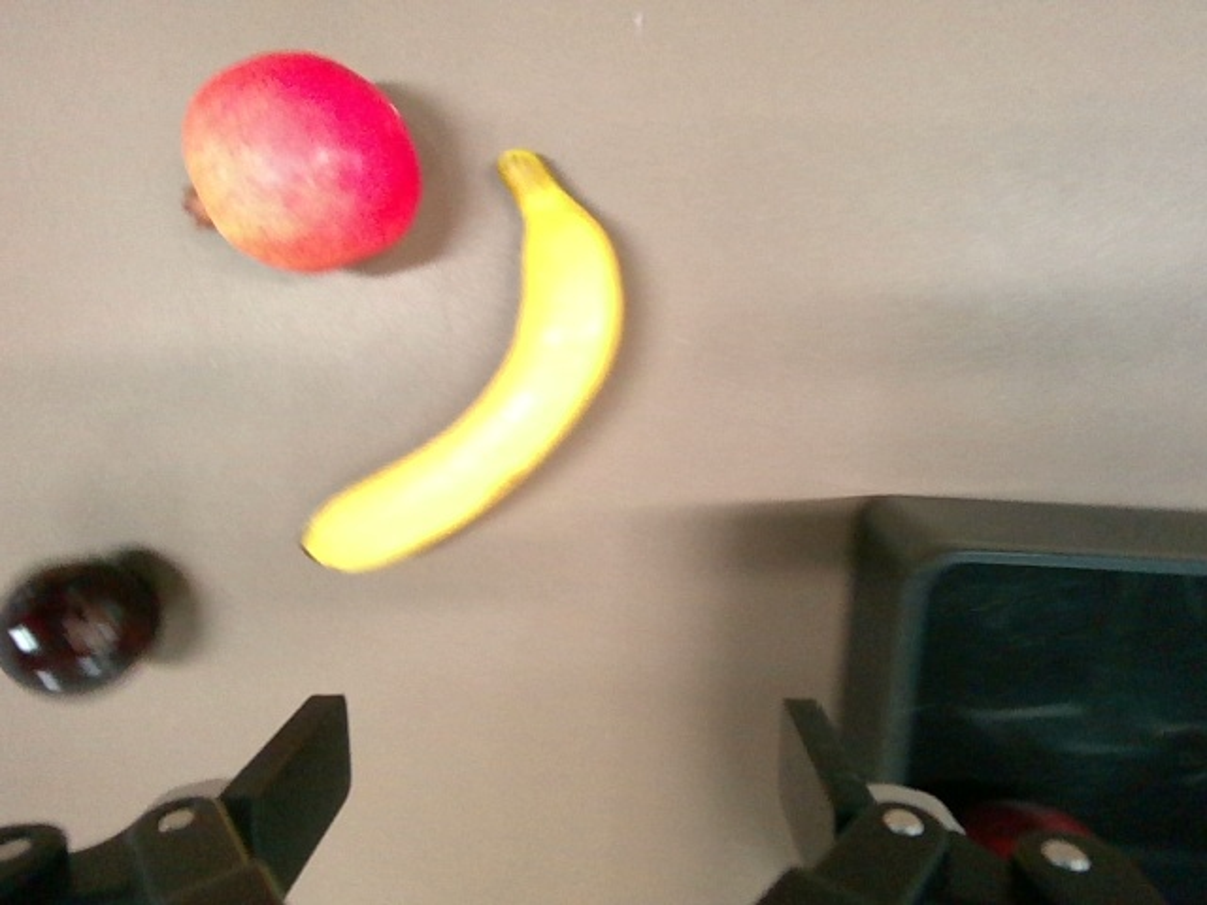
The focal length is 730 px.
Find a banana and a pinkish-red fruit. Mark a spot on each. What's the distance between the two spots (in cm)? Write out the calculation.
Banana: pixel (438, 489), depth ≈ 28.8 cm
Pinkish-red fruit: pixel (298, 151), depth ≈ 23.7 cm
Offset across the image ≈ 11.7 cm
Depth offset = 28.8 - 23.7 = 5.1 cm
Straight-line distance = sqrt(offset across the image^2 + depth offset^2) = sqrt(11.7^2 + 5.1^2) = 12.8 cm
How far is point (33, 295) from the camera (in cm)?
32.8
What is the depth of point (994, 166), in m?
0.279
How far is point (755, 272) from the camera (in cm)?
29.5
